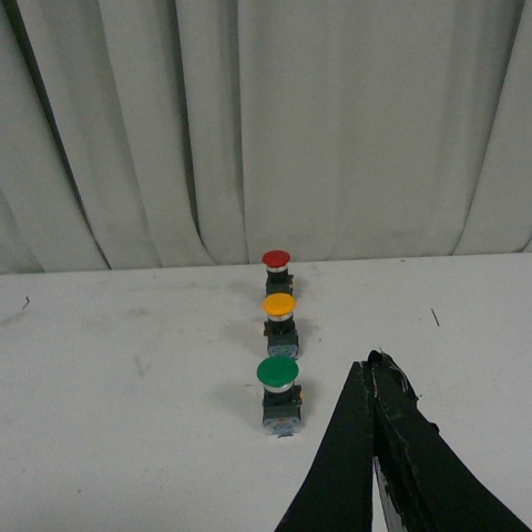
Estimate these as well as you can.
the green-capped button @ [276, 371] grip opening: 4 centimeters
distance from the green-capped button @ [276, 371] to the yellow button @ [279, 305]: 10 centimeters
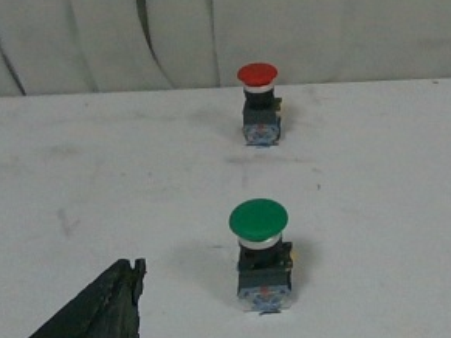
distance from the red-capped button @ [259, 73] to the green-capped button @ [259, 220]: 21 centimeters
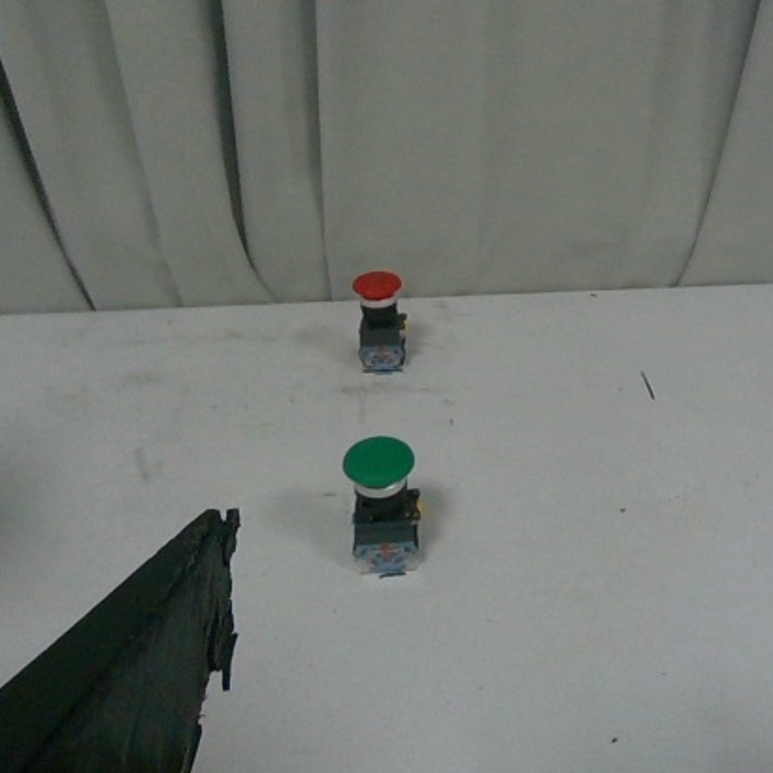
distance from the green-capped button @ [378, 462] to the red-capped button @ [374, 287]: 21 centimeters
